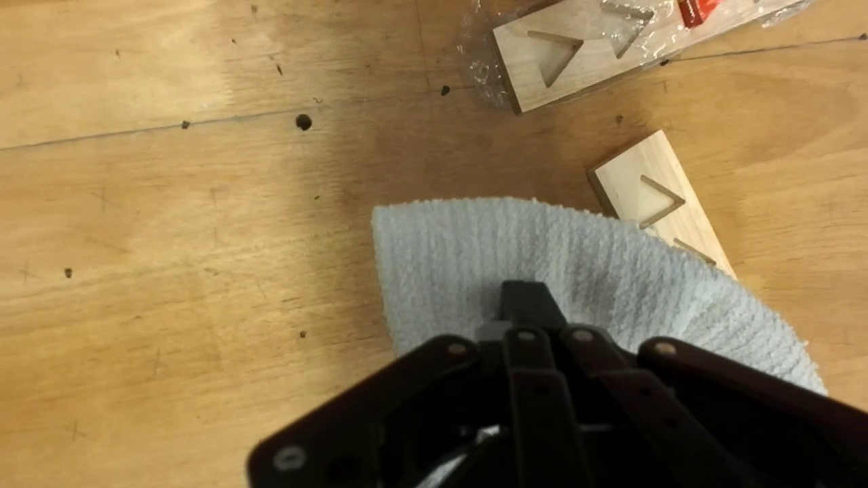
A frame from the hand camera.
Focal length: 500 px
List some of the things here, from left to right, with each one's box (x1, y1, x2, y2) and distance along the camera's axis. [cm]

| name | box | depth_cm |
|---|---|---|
| clear plastic wrap | [456, 0, 812, 108] | 30.8 |
| wooden block with triangular slots | [493, 0, 803, 113] | 30.8 |
| wooden block with triangular slots | [589, 131, 736, 278] | 32.9 |

